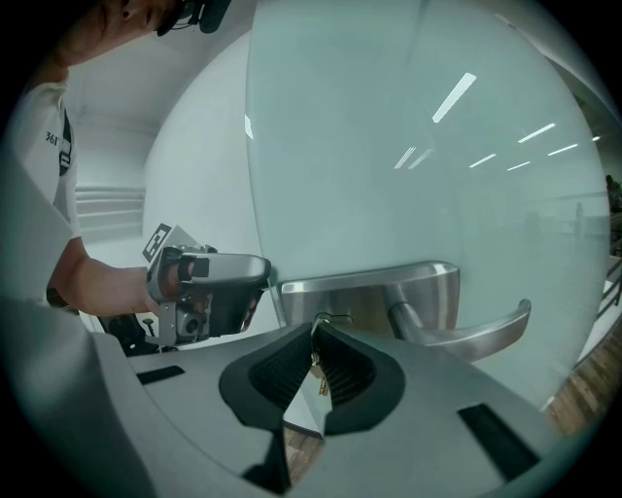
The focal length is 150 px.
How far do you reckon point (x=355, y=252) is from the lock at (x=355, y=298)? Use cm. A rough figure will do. About 4 cm.
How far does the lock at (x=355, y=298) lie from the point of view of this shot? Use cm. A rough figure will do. About 13 cm.
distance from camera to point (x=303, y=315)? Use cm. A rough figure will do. About 14 cm.
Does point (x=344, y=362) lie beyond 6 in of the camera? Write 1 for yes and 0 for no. 0
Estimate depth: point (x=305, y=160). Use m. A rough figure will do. About 0.13 m.
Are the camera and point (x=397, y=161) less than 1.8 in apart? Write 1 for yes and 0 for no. 0
